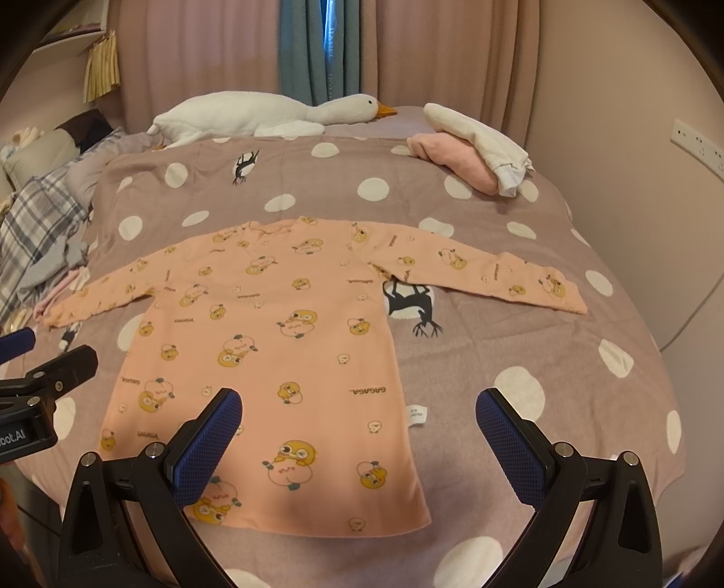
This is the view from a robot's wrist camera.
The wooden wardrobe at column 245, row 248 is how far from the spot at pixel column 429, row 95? This photo doesn't show any wooden wardrobe.
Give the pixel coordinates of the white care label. column 414, row 415
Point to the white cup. This image doesn't seem to have a white cup in it.
